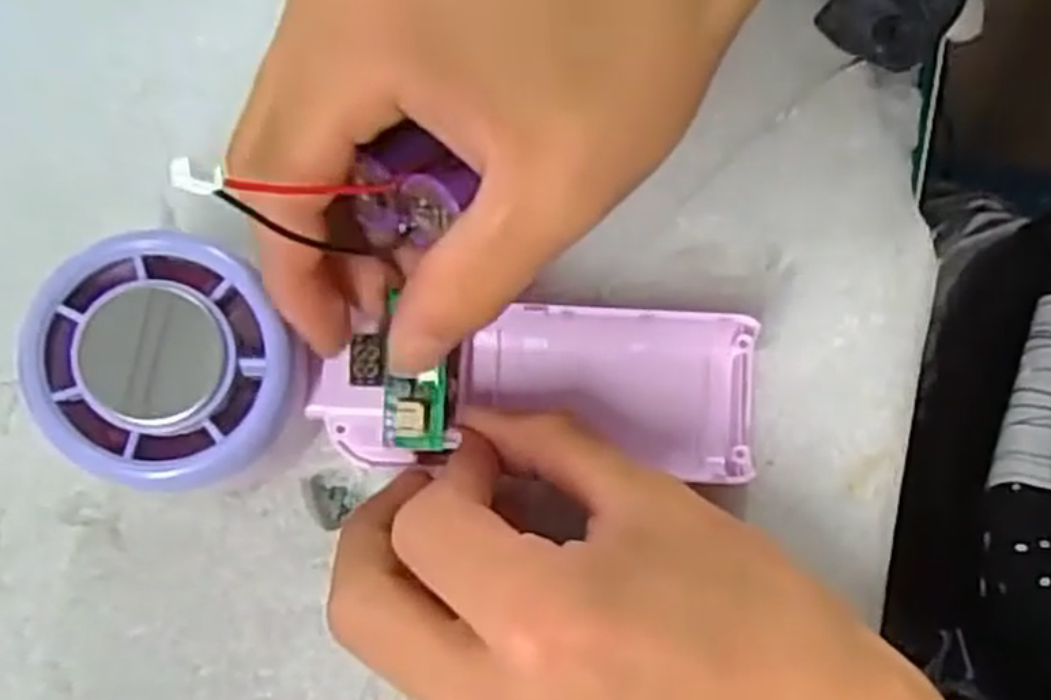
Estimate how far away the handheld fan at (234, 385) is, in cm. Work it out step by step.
Endpoints: (16, 357), (751, 357)
Actual size ≈ 17.8 cm
Apparent size = 751 − 16 = 735 px
Focal length ≈ 980 px
Depth = focal length × actual size ÷ apparent size = 980 × 17.8 ÷ 735 = 23.7 cm
